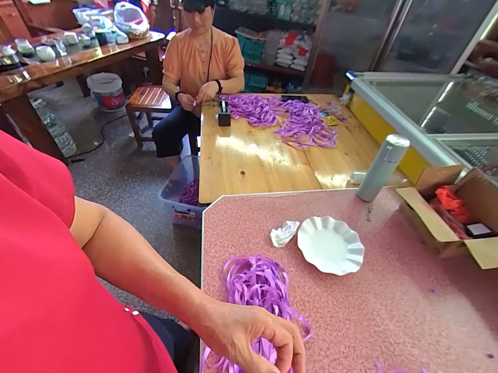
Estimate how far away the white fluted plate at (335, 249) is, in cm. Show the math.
Opposite edges: (297, 245), (363, 246)
Real size ≈ 19.6 cm
Size in the image = √((363 - 297)² + (246 - 245)²) = 66 px
Focal length ≈ 230 px
Depth = focal length · real size / size in the image = 230 · 19.6 / 66 = 68.3 cm
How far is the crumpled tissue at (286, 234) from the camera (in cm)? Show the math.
Opposite edges: (297, 221), (274, 246)
Real size ≈ 10.3 cm
Size in the image = √((297 - 274)² + (246 - 221)²) = 34 px
Depth = focal length · real size / size in the image = 230 · 10.3 / 34 = 69.7 cm
